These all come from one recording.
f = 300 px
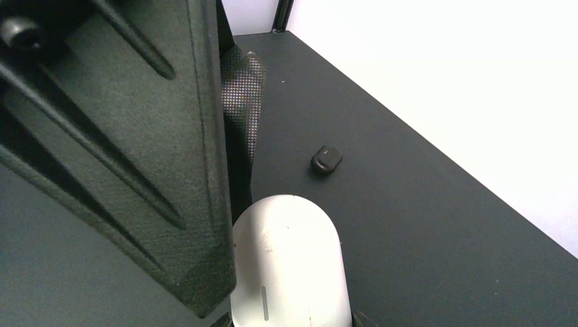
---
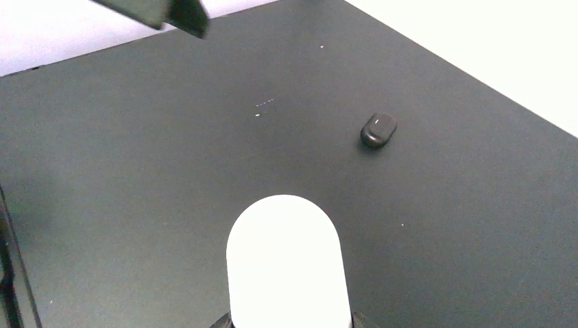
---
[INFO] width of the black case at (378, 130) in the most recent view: 3.9 cm.
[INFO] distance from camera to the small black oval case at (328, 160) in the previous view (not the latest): 46.5 cm.
